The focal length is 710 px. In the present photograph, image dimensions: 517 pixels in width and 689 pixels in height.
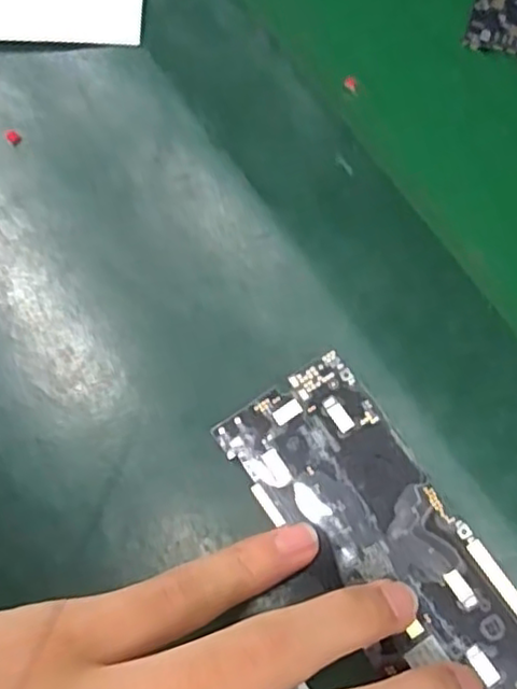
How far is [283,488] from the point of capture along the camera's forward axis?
0.203 metres

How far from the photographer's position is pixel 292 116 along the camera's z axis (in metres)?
0.249

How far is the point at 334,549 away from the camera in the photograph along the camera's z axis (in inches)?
7.73

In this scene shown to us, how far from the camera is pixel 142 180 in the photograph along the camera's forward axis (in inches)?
9.79

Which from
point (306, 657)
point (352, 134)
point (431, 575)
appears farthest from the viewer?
point (352, 134)

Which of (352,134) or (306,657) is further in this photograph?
(352,134)

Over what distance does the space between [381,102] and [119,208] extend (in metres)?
0.098

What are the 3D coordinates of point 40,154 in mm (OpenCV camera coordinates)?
(-72, -62, 253)

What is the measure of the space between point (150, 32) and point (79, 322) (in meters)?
0.106

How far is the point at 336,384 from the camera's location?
0.211m

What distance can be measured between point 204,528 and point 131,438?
3.5cm

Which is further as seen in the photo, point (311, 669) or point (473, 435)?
point (473, 435)

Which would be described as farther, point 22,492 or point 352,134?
point 352,134

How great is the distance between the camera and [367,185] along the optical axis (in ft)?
0.776

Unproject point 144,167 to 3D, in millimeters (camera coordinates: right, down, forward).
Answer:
(-37, -58, 250)

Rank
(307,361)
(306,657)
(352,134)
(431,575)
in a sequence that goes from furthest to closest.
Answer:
1. (352,134)
2. (307,361)
3. (431,575)
4. (306,657)

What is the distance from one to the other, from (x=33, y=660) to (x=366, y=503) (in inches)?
3.84

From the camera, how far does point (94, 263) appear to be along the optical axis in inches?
9.43

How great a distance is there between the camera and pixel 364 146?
24.2 centimetres

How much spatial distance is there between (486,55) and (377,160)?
0.215ft

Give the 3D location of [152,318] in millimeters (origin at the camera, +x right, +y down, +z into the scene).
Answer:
(-33, -7, 229)

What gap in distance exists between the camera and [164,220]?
241mm

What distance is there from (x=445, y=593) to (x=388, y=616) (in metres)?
0.024
